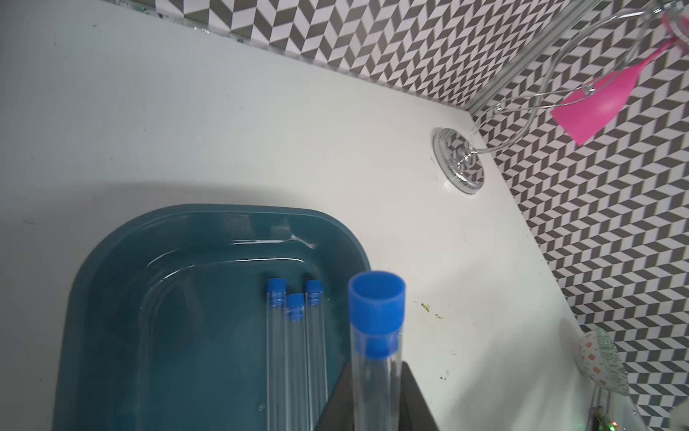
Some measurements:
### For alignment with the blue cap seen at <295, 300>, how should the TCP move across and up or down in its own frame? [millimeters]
Left 62 mm, then down 65 mm

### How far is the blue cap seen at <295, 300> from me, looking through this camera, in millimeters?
220 mm

